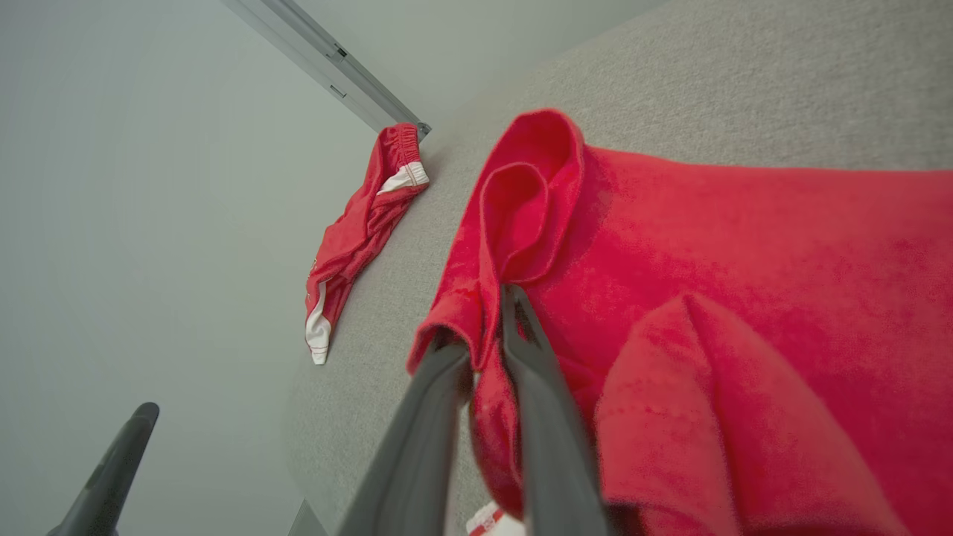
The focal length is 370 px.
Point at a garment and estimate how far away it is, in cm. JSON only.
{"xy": [395, 179], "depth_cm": 38.8}
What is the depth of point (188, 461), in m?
0.692
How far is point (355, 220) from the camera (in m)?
0.408
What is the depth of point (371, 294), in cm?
37.1
